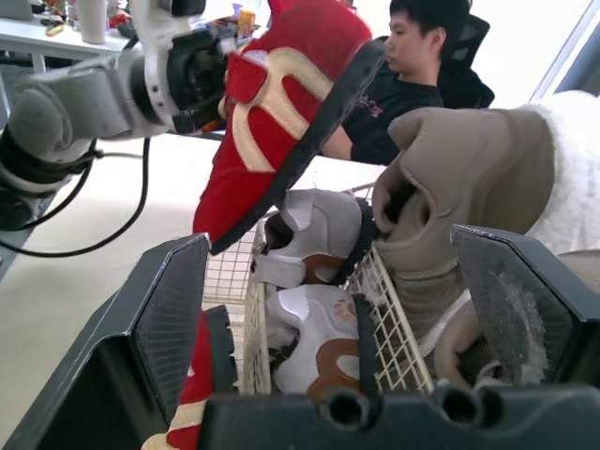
- Give the depth of point (502,266) relative to the camera.
- 7.9 cm.
- Which sits in front relative to the camera, point (490,267) or point (476,351)?
- Point (490,267).
- Is point (535,127) more distant from the camera than 35 cm?
- No.
- nearer the camera? point (391,372) or point (22,97)
- Point (391,372).
- In this picture, how far from the camera is point (316,128)?
- 17.9 cm.
